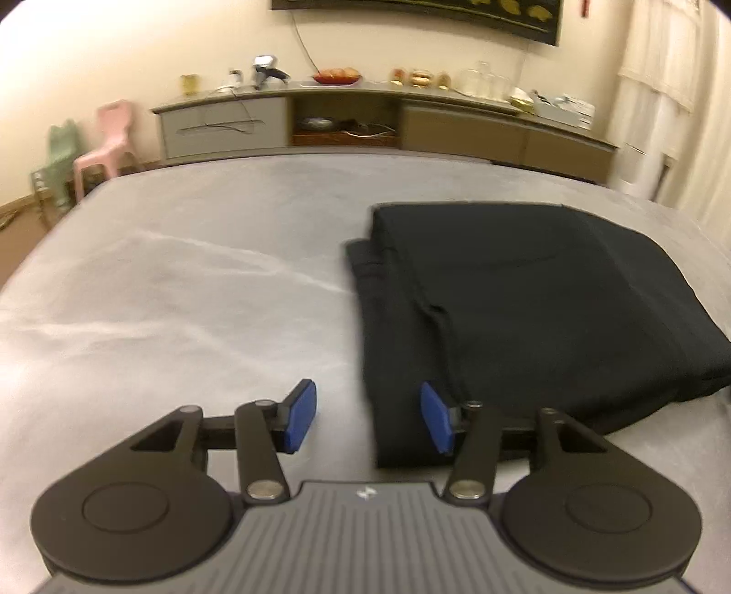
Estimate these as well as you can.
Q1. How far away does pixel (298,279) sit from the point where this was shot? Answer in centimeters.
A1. 26.7

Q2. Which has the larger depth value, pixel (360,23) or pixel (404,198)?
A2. pixel (360,23)

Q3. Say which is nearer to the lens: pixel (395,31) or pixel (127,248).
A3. pixel (127,248)

